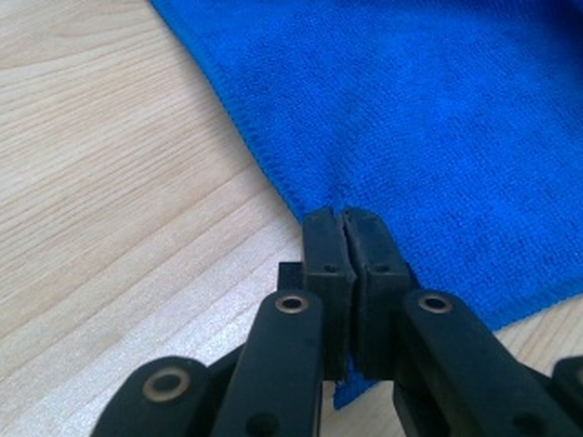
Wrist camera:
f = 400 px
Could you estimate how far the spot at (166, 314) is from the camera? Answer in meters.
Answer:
0.117
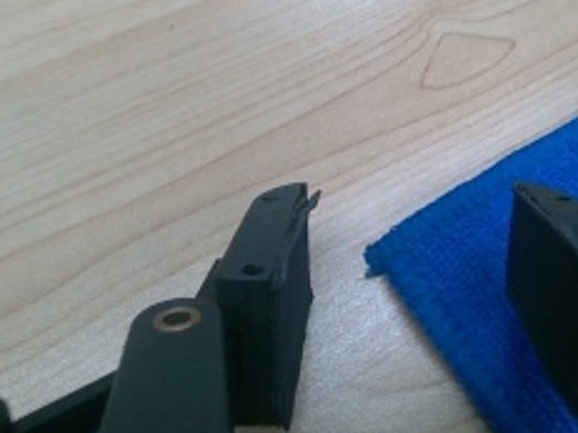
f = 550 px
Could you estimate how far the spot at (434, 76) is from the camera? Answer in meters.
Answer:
0.135
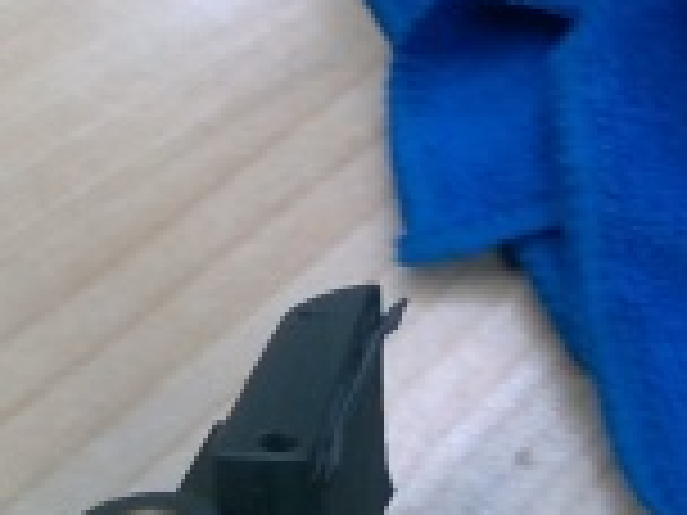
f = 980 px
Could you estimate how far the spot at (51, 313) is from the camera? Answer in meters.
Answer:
0.152
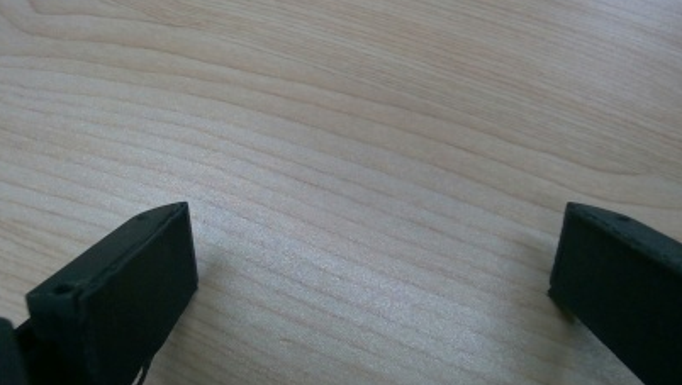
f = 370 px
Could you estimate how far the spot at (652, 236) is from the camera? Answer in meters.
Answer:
0.067
